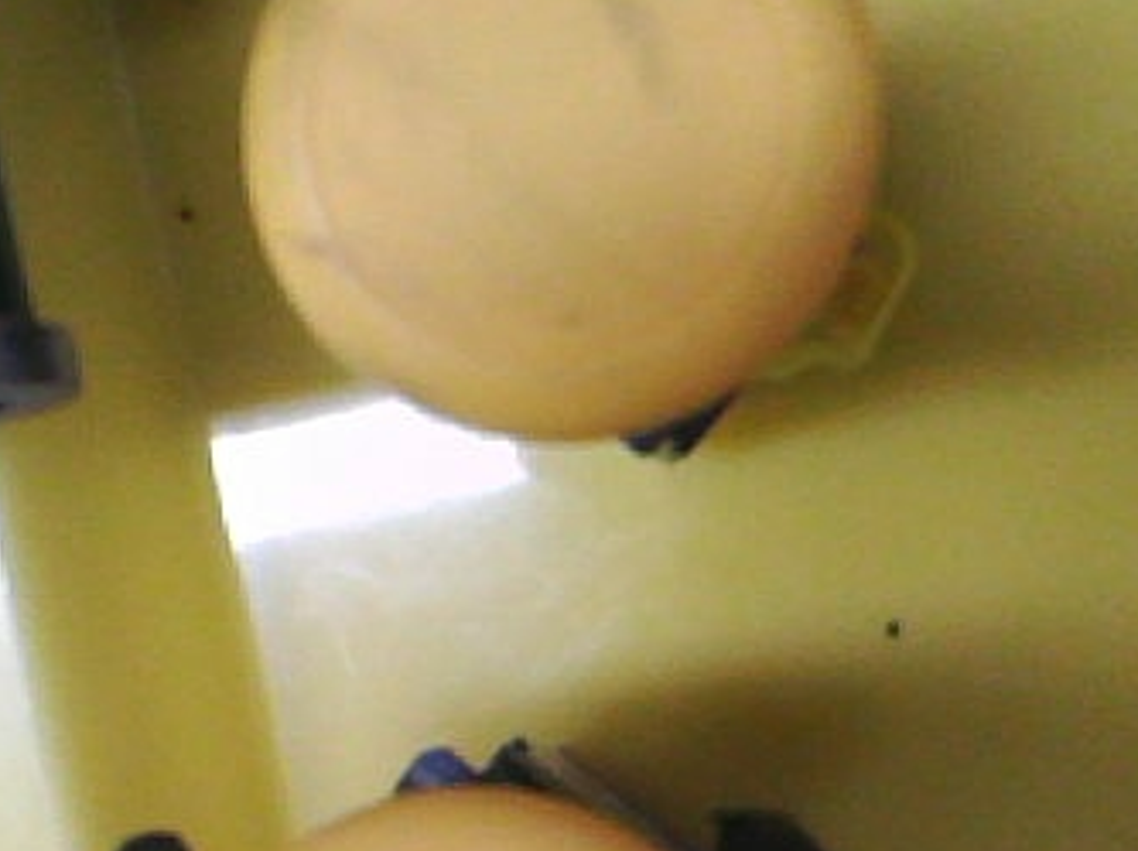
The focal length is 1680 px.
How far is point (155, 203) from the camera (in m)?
0.184
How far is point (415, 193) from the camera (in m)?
0.104
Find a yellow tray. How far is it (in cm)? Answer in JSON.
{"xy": [1119, 610], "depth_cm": 17.1}
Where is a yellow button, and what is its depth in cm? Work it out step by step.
Position in the image: (565, 97)
Edges: (244, 123), (879, 123)
Apparent span = 879 - 244 = 635 px
Real span: about 3.9 cm
Depth = focal length * real span / apparent span = 1680 * 3.9 / 635 = 10.3 cm
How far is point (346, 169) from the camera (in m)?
0.105
